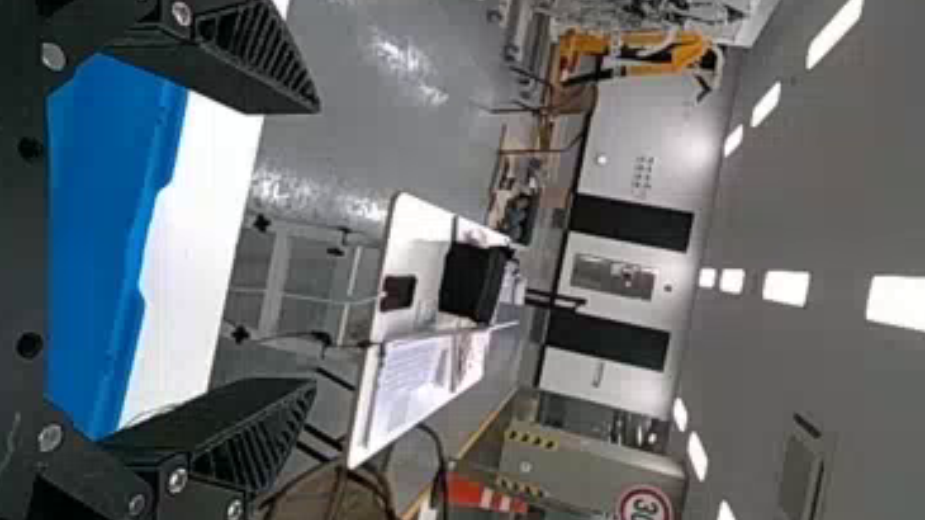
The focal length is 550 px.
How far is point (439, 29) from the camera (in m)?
3.028
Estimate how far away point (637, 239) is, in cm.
906.1
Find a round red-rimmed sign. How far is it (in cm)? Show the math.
Location: (644, 508)
Opposite edges: (619, 512), (672, 512)
Apparent span = 672 - 619 = 53 px
Actual span ≈ 45.1 cm
Depth = focal length × actual span / apparent span = 550 × 45.1 / 53 = 468.0 cm
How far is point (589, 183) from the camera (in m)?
9.160
